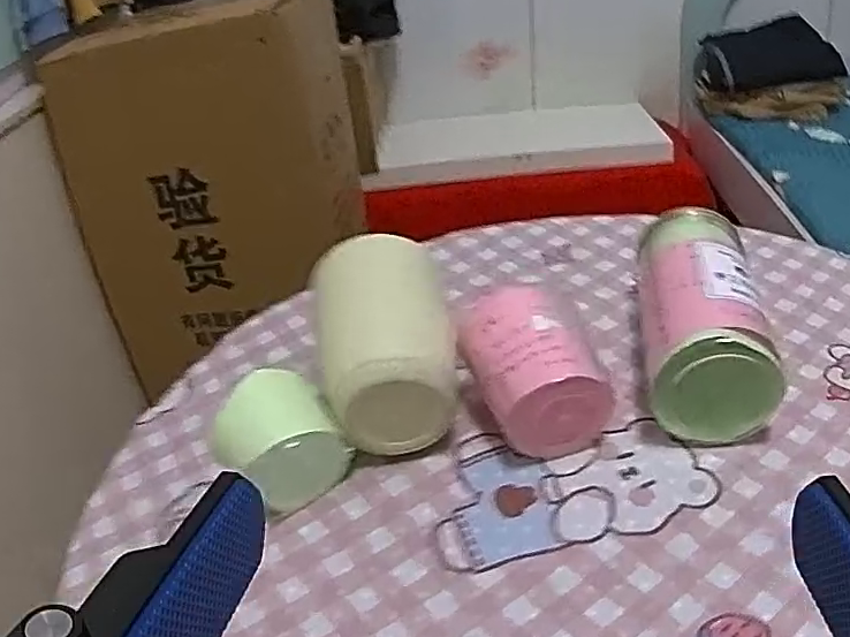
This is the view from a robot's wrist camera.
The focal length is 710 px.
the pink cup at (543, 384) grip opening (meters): 0.056
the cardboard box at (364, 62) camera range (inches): 53.4
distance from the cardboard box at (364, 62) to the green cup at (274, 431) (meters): 1.193
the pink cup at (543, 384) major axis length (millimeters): 91
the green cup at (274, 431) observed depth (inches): 11.9
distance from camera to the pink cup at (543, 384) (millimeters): 321
